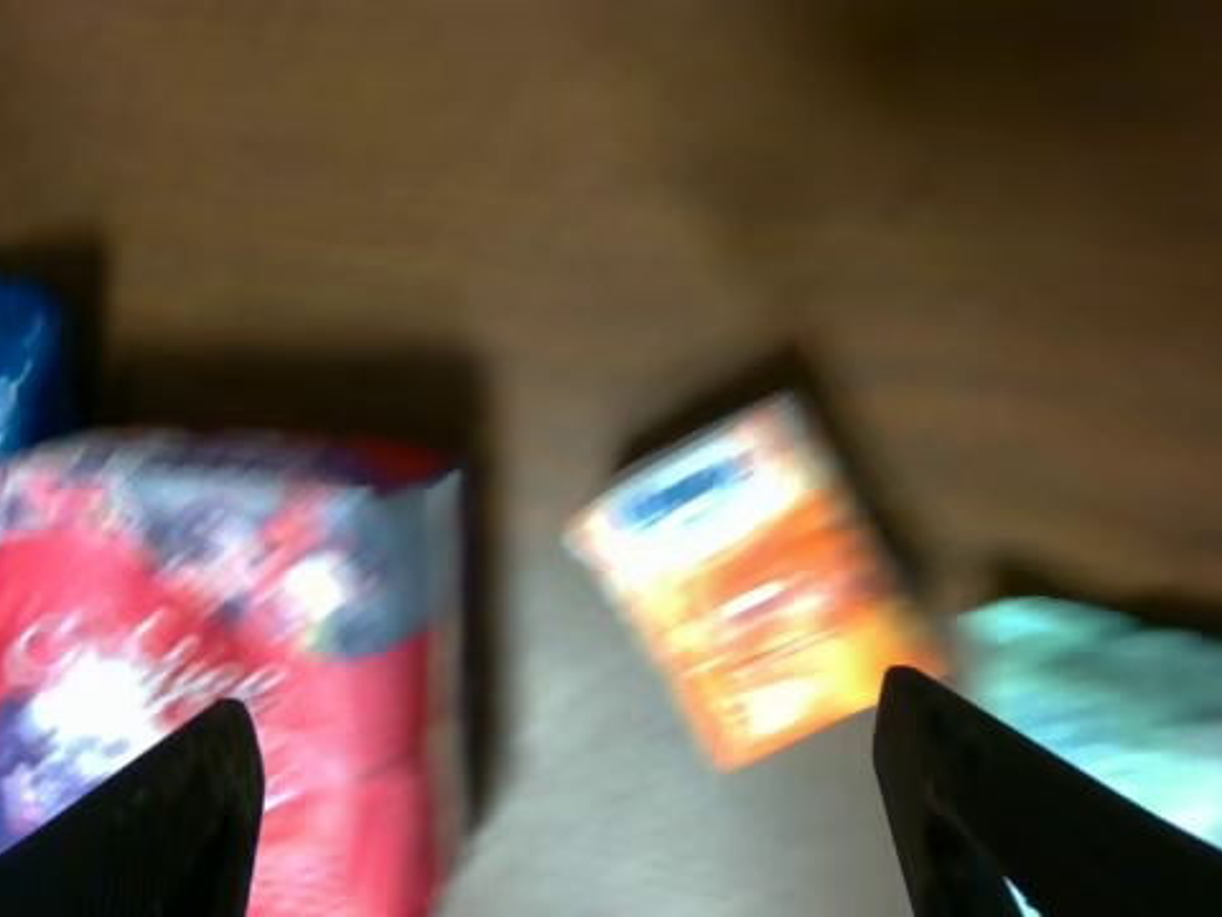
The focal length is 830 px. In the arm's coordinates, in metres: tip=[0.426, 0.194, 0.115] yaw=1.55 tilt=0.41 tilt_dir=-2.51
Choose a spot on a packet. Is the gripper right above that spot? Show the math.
Packet: pixel (729, 546)
Going straight down, the gripper lands at: (652, 564)
Gap right in the image ≈ 0.017 m
Gap up in the image ≈ 0.005 m
Image right, in the arm's axes = (cos(yaw), sin(yaw)) = (cos(1.55), sin(1.55)) = (0.021, 1.000)
Image up, in the arm's axes = (-sin(yaw), cos(yaw)) = (-1.000, 0.021)
Move = gap right × image right + gap up × image up = 0.017 × (0.021, 1.000) + 0.005 × (-1.000, 0.021) = (-0.005, 0.017) m
New position = tip + move = (0.426, 0.194) + (-0.005, 0.017) = (0.421, 0.211) m
Length of the move = √((-0.005)² + 0.017²) = 0.018 m
Lined up (within 0.02 m)? 0.018 < 0.02, so yes
